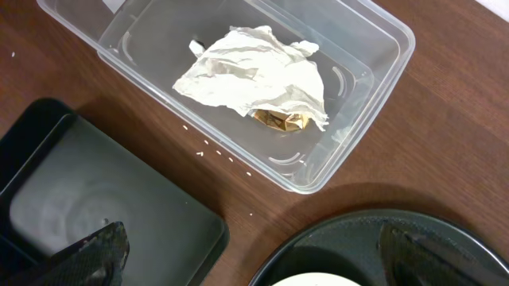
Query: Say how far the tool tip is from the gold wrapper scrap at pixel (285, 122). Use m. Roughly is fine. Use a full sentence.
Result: The gap from the gripper tips to the gold wrapper scrap at pixel (285, 122) is around 0.22 m.
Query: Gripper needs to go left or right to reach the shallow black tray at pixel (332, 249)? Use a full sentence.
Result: To reach the shallow black tray at pixel (332, 249), the hand has to go right.
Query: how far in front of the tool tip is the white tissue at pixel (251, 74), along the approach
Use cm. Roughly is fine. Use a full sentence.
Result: Along where the gripper points, the separation between its tips and the white tissue at pixel (251, 74) is 23 cm.
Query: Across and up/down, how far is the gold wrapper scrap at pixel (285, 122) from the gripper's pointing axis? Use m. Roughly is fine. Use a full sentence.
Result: The sideways and vertical offset from the gripper's axis to the gold wrapper scrap at pixel (285, 122) is 0.03 m to the right and 0.04 m down.
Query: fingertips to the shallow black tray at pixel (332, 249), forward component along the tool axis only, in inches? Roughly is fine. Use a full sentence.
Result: The approach-axis offset between the TCP and the shallow black tray at pixel (332, 249) is 6 in.
